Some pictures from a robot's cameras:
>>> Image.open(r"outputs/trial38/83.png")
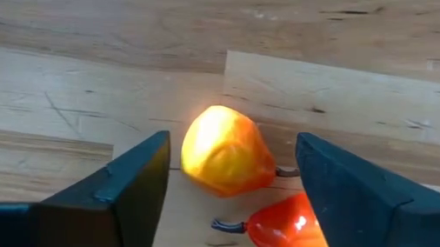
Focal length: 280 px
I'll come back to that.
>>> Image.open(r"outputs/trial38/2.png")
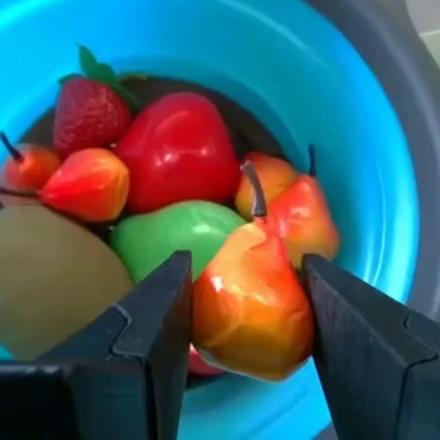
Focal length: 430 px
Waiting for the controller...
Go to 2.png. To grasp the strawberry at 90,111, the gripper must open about 3.1 centimetres.
